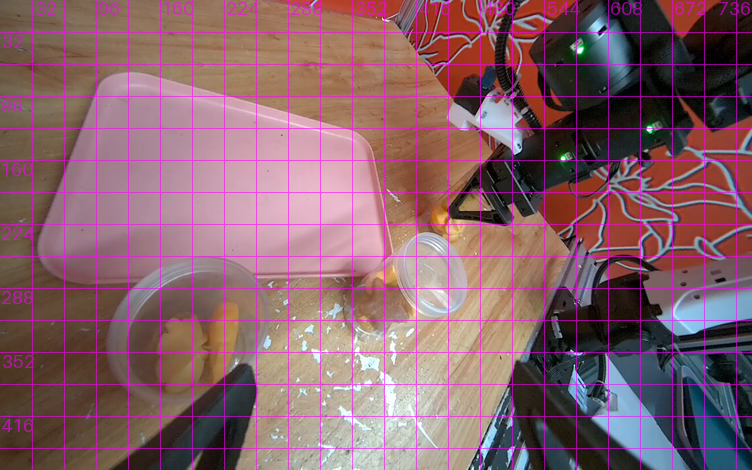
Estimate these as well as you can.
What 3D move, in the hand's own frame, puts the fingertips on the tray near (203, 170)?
left: 19.0 centimeters, up: 1.1 centimeters, forward: 21.6 centimeters

